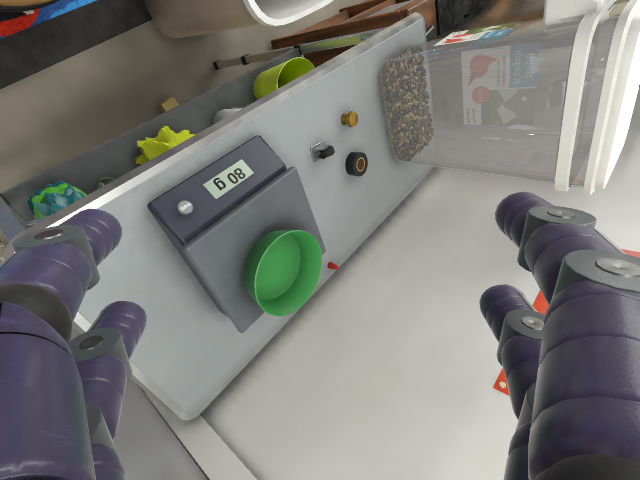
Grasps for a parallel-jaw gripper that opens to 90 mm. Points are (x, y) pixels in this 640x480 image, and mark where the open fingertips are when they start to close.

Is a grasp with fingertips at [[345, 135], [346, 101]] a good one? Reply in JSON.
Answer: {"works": true}

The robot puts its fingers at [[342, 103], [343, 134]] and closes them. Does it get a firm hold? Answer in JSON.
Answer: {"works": true}

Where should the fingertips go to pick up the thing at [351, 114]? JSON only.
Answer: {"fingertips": [[345, 131], [346, 106]]}

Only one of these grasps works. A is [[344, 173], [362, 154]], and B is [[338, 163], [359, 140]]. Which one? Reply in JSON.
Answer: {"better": "A", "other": "slips"}

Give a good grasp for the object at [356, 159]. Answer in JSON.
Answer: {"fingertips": [[352, 180], [356, 146]]}

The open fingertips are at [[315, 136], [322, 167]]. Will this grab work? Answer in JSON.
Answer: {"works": true}

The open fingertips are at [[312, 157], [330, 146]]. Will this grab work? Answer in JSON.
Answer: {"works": true}

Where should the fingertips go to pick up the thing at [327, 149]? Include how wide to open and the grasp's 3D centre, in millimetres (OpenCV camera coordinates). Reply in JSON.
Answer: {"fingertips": [[318, 140], [323, 161]], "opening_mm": 42, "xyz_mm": [2, -173, 672]}

